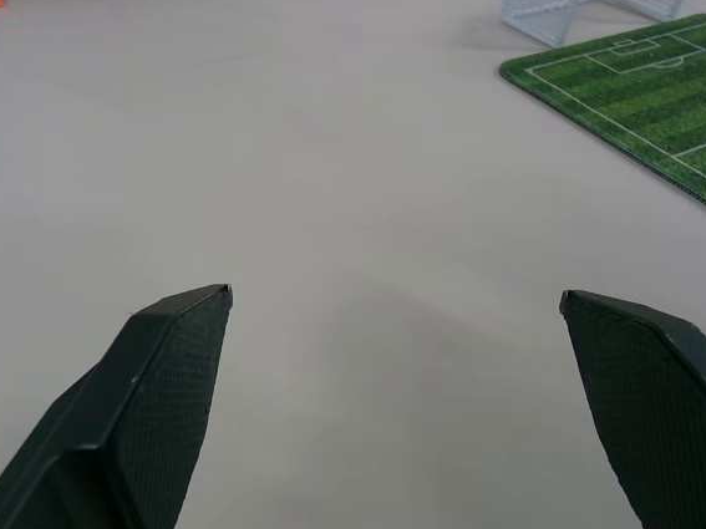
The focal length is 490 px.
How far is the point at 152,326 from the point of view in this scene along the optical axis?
0.07m

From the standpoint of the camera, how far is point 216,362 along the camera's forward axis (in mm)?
95

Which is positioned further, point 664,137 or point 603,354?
point 664,137

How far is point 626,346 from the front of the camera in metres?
0.08

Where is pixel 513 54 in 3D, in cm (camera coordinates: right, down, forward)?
(10.7, -14.0, 32.5)

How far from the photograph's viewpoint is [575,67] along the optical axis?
0.30 metres

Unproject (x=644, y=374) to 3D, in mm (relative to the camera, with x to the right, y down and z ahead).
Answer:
(44, 16, 72)

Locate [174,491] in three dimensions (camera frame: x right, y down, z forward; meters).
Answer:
(-0.026, 0.033, 0.071)

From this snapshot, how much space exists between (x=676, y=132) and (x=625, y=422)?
9.13 inches

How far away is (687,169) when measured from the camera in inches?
8.92

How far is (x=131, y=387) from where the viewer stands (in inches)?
2.40

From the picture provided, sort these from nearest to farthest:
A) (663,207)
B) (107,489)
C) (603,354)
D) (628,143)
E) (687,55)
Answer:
(107,489), (603,354), (663,207), (628,143), (687,55)

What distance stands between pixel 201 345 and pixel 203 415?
0.01 m

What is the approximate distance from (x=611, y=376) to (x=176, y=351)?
0.07 metres

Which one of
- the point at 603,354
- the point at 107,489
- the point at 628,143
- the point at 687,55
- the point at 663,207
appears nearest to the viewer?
the point at 107,489

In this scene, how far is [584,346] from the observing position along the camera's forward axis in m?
0.09

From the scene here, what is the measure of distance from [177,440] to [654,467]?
7.0cm

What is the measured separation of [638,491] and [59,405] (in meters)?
0.08

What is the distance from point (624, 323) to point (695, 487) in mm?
26

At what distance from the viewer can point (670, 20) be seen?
13.87 inches

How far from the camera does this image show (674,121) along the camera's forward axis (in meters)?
0.26

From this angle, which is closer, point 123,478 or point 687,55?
point 123,478
